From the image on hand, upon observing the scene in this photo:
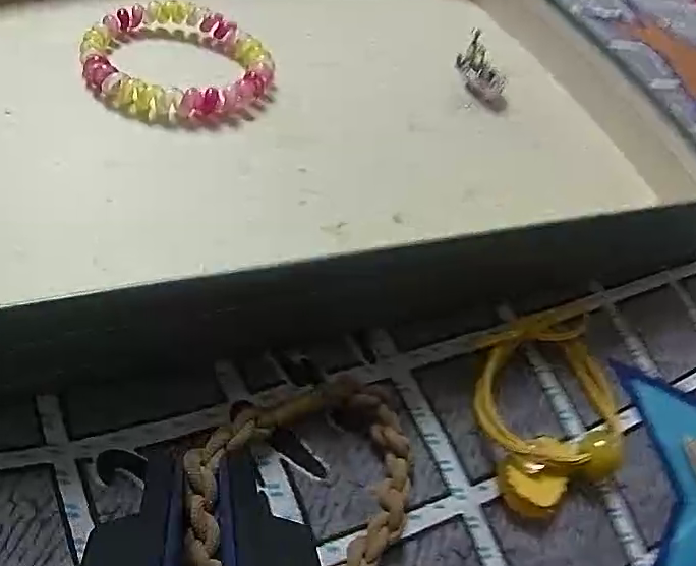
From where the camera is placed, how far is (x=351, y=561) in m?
0.123

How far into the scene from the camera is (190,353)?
0.137 metres

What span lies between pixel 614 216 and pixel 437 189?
2.38 inches

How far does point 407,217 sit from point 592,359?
0.234ft

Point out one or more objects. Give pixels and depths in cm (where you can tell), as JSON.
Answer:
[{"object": "braided brown bracelet", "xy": [391, 468]}, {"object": "small silver charm", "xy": [482, 71], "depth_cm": 25.7}, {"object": "tray", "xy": [197, 346], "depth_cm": 13.5}, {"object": "pink-and-yellow bead bracelet", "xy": [177, 66]}]

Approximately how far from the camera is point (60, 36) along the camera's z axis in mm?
213

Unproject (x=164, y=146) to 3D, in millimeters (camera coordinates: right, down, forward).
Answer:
(-55, -43, 185)

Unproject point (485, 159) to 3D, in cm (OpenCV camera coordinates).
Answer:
(5.1, -4.4, 22.3)

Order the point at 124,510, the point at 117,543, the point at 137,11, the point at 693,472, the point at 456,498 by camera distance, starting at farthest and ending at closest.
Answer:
the point at 137,11 → the point at 693,472 → the point at 456,498 → the point at 124,510 → the point at 117,543

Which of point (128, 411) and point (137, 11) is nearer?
point (128, 411)

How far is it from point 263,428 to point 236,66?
5.58 inches

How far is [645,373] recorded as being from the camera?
0.612 ft

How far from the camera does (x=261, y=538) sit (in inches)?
3.53

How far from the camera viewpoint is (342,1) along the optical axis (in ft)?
0.914

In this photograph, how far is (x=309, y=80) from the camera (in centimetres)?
22.6

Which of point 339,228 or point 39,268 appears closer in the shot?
point 39,268

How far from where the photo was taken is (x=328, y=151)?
0.202 m

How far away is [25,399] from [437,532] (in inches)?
3.89
